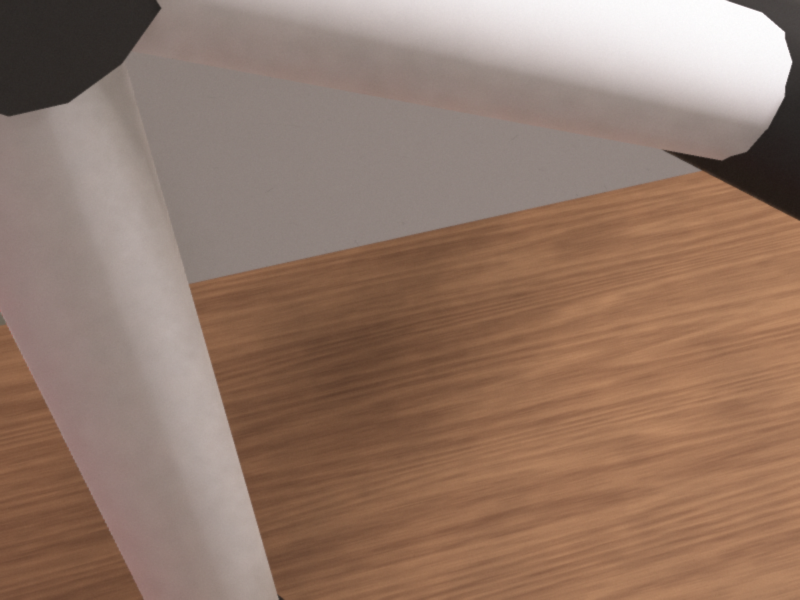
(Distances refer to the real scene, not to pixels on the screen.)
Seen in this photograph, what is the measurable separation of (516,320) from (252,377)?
6.48 inches

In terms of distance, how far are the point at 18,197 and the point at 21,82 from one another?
0.045m

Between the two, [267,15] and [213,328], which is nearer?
[267,15]

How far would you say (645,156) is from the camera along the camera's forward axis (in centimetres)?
186.0

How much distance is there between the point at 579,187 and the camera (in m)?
1.824

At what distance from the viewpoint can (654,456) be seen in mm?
717

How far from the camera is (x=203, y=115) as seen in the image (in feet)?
6.319

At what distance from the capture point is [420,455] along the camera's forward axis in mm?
719

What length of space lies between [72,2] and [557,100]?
0.143 meters

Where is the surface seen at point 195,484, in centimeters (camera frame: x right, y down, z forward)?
(-6.2, 5.6, 38.5)

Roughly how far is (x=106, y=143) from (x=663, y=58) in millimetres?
156

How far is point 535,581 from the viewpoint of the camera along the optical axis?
670 mm

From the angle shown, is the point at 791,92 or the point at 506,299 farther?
the point at 506,299

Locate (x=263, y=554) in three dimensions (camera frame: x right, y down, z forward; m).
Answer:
(-0.051, 0.095, 0.475)

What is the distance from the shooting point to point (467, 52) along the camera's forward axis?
0.300 meters

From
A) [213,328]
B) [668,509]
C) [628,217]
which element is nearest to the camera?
[668,509]

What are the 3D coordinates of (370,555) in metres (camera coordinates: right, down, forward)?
(-0.016, 0.137, 0.681)

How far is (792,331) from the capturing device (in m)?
0.769

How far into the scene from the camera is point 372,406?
740mm

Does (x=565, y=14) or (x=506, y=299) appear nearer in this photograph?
(x=565, y=14)

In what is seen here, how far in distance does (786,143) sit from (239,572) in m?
0.233

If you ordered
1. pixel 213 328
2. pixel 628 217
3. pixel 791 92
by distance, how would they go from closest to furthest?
pixel 791 92
pixel 213 328
pixel 628 217

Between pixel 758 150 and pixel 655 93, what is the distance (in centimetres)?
6.2
